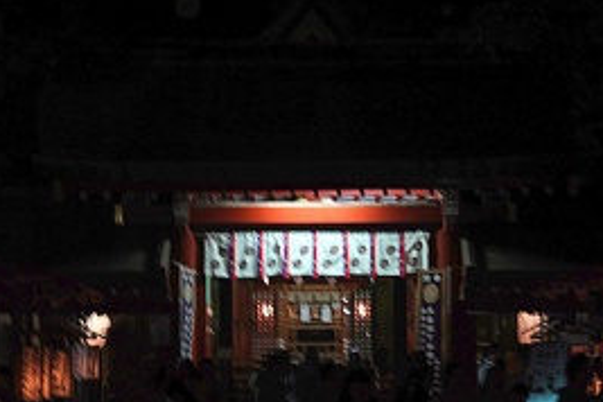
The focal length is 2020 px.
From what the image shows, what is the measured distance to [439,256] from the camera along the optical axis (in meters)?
35.7

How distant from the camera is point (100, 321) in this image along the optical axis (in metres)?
37.2

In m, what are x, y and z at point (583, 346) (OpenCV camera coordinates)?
(4.35, 2.24, 31.05)

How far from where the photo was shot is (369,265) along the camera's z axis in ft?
119

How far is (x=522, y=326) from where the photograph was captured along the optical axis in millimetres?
36032

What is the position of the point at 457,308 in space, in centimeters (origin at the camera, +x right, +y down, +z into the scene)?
(268, 185, 3473)

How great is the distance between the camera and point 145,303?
100 ft

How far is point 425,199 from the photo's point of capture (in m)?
36.0

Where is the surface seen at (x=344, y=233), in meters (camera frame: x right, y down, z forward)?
(0.77, 0.59, 36.20)

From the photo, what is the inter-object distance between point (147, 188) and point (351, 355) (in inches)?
189

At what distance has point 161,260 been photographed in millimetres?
35036

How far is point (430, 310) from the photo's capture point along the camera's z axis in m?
35.5

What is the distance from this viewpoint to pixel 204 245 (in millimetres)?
36666

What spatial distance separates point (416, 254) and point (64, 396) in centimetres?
1158
